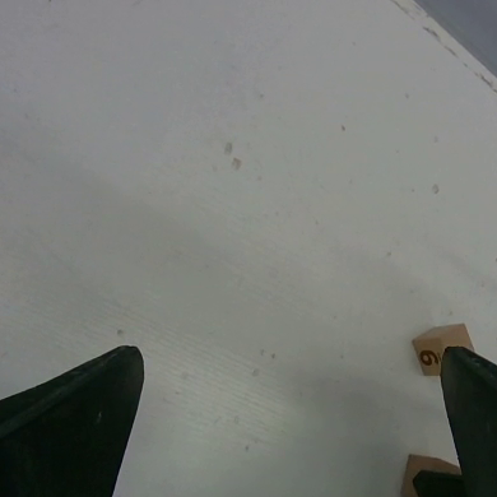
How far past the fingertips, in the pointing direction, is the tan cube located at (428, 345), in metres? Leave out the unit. 0.139
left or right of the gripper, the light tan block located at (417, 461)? right
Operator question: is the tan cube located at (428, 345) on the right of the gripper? Yes
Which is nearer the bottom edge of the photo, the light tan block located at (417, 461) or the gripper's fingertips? The light tan block located at (417, 461)
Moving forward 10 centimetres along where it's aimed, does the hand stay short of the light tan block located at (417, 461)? No
